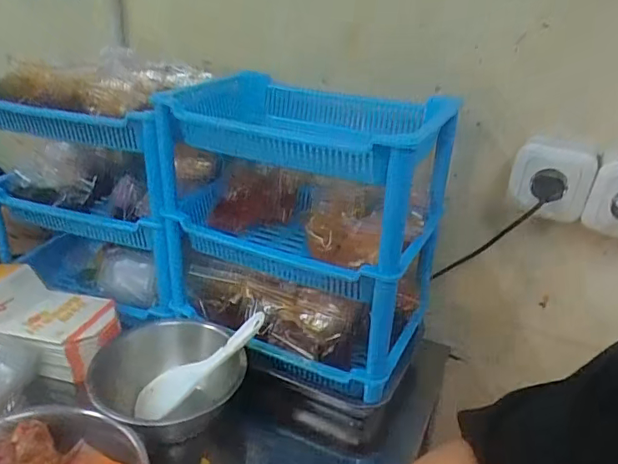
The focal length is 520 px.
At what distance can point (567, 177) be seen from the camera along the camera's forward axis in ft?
1.78

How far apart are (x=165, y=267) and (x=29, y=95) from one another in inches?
10.40

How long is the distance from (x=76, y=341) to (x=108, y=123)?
0.27 metres

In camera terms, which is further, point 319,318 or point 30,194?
point 30,194

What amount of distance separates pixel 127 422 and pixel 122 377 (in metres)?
0.13

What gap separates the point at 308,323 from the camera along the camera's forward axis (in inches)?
25.38

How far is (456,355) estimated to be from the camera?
74.0cm

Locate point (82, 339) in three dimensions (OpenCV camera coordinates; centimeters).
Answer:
(-27.6, 13.1, 63.6)

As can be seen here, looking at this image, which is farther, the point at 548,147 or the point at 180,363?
the point at 180,363

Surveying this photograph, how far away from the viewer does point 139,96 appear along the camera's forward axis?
0.62 meters

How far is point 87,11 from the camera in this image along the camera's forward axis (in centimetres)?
76.8

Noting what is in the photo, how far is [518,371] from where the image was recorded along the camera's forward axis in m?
0.71

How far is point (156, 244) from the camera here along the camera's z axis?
0.66 m

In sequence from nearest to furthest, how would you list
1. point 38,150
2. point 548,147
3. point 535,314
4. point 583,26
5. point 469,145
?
point 583,26, point 548,147, point 469,145, point 535,314, point 38,150

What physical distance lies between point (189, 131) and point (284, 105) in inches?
5.67

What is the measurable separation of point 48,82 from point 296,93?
1.014 feet

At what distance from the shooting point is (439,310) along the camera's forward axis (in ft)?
2.31

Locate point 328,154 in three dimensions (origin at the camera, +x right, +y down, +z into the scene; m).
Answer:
(0.018, -0.072, 0.485)

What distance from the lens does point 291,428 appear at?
0.66 metres

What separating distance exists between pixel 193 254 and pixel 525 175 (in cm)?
40.5

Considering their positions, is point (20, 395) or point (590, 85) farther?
point (20, 395)

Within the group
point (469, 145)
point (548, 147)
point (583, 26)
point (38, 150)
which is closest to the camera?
point (583, 26)

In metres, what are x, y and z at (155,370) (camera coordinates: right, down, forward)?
(-0.188, 0.169, 0.638)
